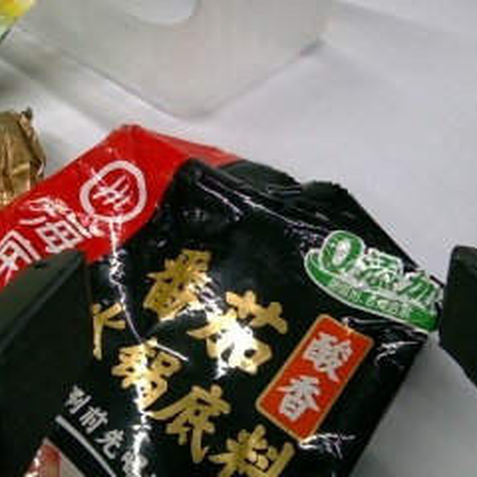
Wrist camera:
**Let me know the length of the orange label.
A: 6 cm
B: 3 cm**
B

**Roughly how far is the black noodle packet at column 267, row 303 from the orange label at column 297, row 400 in the actual scene?
A: 3 cm
B: 1 cm**
A

**depth of the orange label
A: 18 cm
B: 11 cm**
B

**narrower than 2.9 cm, the orange label?
A: Yes
B: No**
A

**Report the depth value at the black noodle packet.
A: 43 cm
B: 7 cm
C: 23 cm
D: 13 cm**
D

